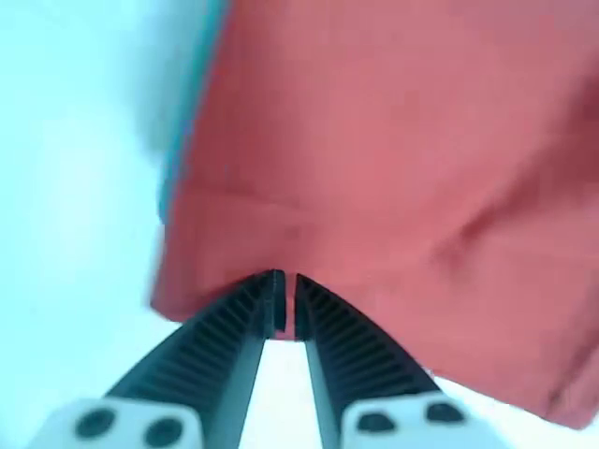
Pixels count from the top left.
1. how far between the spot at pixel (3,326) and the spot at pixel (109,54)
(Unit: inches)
Approx. 6 in
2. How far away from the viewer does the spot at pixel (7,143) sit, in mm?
Approx. 190 mm
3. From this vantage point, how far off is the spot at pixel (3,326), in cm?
Approx. 22 cm
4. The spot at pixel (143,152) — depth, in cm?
Approx. 19 cm
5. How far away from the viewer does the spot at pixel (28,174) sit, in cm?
Approx. 19 cm
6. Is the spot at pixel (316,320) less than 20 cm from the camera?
Yes
